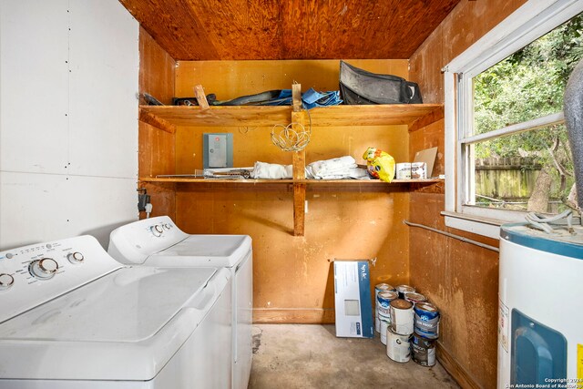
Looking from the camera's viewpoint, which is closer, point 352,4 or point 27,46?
point 27,46

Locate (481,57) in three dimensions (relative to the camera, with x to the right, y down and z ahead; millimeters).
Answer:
(1073, -772, 1344)

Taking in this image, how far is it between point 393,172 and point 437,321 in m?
1.02

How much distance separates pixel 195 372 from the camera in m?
0.67

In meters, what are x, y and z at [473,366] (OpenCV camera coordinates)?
(1.03, 0.98, 1.35)

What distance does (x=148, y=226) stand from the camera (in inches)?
53.6

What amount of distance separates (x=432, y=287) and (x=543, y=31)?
1.54 meters

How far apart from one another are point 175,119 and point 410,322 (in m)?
2.27

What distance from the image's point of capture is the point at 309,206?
2059mm

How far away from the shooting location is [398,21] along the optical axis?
157 cm

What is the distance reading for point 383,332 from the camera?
5.95 feet

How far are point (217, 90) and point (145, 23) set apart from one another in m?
0.62

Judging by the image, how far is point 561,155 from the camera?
1.02 metres

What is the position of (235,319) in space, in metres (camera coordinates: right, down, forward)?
(-0.26, 0.59, 1.12)

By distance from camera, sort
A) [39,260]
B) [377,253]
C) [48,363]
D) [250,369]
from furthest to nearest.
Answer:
[377,253] → [250,369] → [39,260] → [48,363]

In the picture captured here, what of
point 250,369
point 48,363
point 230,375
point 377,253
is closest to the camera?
point 48,363

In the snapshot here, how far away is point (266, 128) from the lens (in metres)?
2.05

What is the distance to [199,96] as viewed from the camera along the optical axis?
1.54 meters

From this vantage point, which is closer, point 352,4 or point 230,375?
point 230,375

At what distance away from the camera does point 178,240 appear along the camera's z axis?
1.48 meters

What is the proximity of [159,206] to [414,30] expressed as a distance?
88.8 inches

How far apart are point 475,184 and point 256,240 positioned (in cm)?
163

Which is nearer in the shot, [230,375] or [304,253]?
[230,375]
